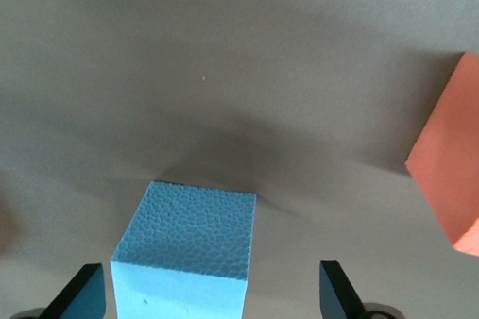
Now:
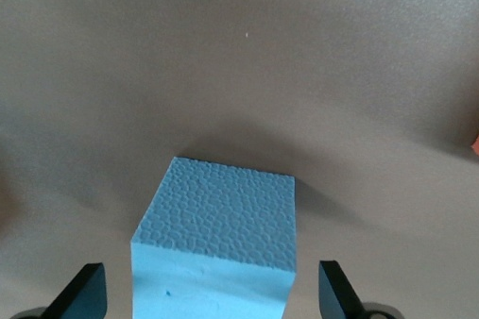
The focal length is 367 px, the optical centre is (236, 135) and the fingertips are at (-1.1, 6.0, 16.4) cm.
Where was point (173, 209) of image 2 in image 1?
[147, 230]
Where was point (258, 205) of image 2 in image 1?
[221, 222]
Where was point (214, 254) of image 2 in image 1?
[180, 268]
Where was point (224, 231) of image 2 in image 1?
[190, 248]
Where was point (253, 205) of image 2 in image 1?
[217, 223]
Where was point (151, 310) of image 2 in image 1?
[133, 316]
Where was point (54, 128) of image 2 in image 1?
[46, 161]
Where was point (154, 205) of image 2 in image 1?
[131, 227]
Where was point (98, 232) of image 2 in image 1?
[90, 248]
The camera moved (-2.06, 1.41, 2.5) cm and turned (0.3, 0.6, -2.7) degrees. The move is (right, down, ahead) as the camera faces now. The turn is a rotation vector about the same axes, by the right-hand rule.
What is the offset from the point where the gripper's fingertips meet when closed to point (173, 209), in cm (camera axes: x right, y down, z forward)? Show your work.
Same point in image 1: (147, 230)
Lens distortion: small
Corrected for the turn = (147, 230) rotated by (-0.3, -0.6, 2.7) degrees = (138, 228)
Shift in x = 138 − 173 = -35 px
Pixels from centre = 138 − 236 = -98 px
Depth = (focal length × move right − pixels from centre × move ahead) / shift = (367 × (-2.06) − (-98) × 2.5) / (-35) = (-756.02 − (-245)) / (-35) = -511.02 / (-35) = 14.6 cm
Right of the camera = (x − centre x) × depth / focal length = (173 − 236) × 14.6 / 367 = -2.5 cm
Down from the camera = (y − centre y) × depth / focal length = (209 − 135) × 14.6 / 367 = 2.9 cm
Offset = (right, down, depth) − fingertips = (-2.5, 2.9, 14.6) − (-1.1, 6.0, 16.4) = (-1.4, -3.1, -1.8) cm
Between the fingers? no
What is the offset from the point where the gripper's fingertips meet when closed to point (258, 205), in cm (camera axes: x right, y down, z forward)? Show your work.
Same point in image 1: (221, 222)
Lens distortion: small
Corrected for the turn = (221, 222) rotated by (-0.3, -0.6, 2.7) degrees = (213, 223)
Shift in x = 213 − 258 = -45 px
Pixels from centre = 213 − 236 = -23 px
Depth = (focal length × move right − pixels from centre × move ahead) / shift = (367 × (-2.06) − (-23) × 2.5) / (-45) = (-756.02 − (-57.5)) / (-45) = -698.52 / (-45) = 15.5 cm
Right of the camera = (x − centre x) × depth / focal length = (258 − 236) × 15.5 / 367 = 0.9 cm
Down from the camera = (y − centre y) × depth / focal length = (205 − 135) × 15.5 / 367 = 3.0 cm
Offset = (right, down, depth) − fingertips = (0.9, 3.0, 15.5) − (-1.1, 6.0, 16.4) = (2.0, -3.0, -0.9) cm
Between the fingers? no
